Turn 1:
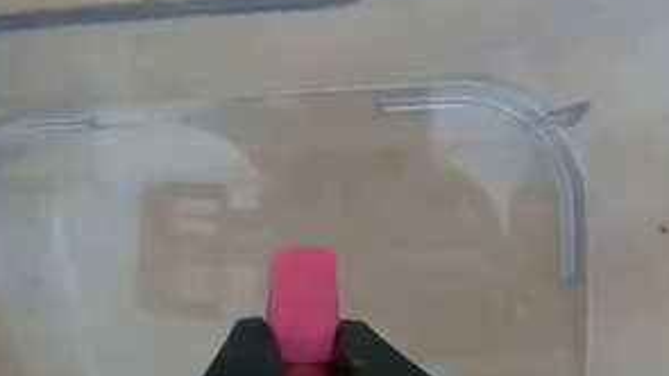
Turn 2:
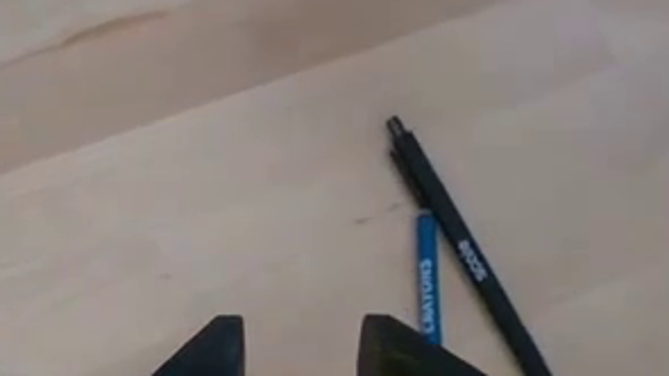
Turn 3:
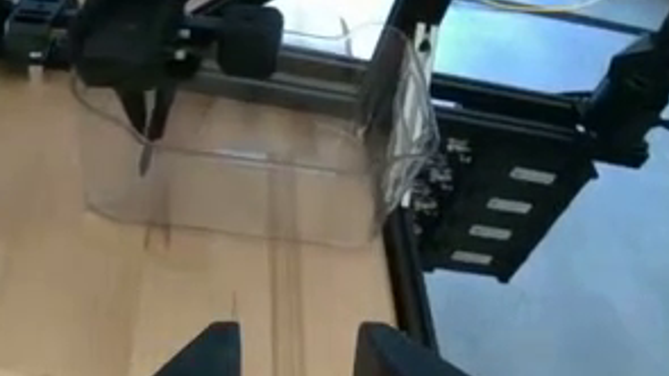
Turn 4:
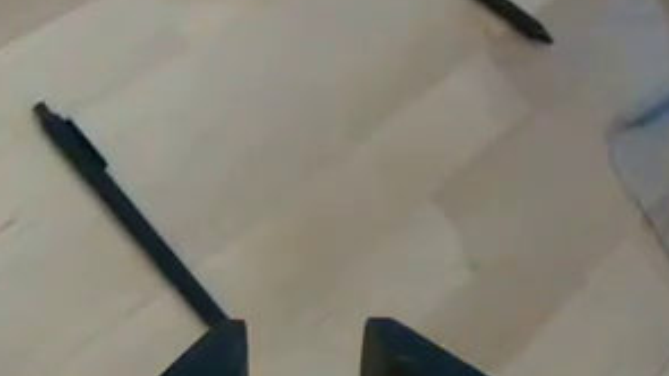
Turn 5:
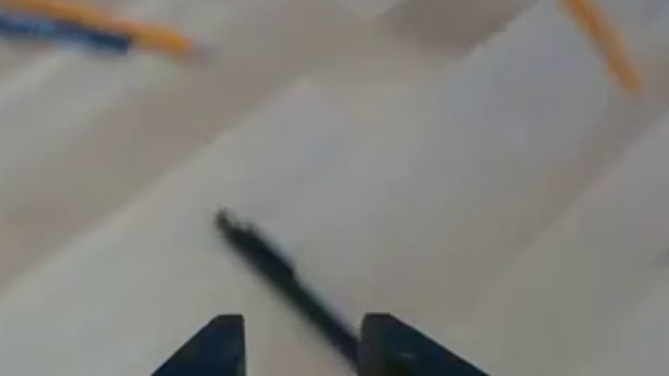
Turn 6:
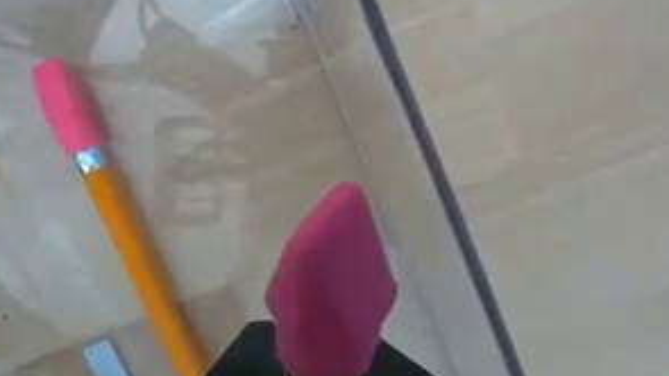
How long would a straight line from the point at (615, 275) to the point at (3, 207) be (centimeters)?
17.3 cm
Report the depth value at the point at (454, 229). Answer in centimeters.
20.8 cm
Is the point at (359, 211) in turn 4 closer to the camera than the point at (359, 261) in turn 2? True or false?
False
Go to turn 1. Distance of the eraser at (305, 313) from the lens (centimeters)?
9.9 cm
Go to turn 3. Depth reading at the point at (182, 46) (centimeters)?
49.0 cm
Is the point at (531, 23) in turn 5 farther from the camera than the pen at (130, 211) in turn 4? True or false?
True
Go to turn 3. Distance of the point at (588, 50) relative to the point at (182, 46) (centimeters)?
278.8 cm
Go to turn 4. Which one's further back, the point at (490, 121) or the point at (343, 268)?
The point at (490, 121)
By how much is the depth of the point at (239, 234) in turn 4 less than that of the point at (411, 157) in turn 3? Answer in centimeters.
24.0 cm
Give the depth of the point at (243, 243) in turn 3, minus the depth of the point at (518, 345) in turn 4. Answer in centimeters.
15.0 cm
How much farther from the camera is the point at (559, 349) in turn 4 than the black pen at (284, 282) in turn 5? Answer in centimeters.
9.4 cm
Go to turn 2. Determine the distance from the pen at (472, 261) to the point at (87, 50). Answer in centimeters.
19.6 cm
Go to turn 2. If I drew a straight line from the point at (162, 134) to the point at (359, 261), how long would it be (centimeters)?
10.4 cm
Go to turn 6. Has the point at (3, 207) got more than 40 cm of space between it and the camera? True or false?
False
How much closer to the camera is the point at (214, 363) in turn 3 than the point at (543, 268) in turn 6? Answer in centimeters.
12.4 cm
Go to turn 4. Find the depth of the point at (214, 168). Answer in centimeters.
36.6 cm
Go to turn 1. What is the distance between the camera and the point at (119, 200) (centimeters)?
16.3 cm
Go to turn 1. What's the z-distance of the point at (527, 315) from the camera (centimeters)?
16.4 cm
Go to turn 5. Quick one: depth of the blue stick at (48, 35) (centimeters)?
37.1 cm
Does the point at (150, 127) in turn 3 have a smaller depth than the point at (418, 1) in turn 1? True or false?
False
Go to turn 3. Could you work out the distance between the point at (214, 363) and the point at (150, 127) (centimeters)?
47.0 cm
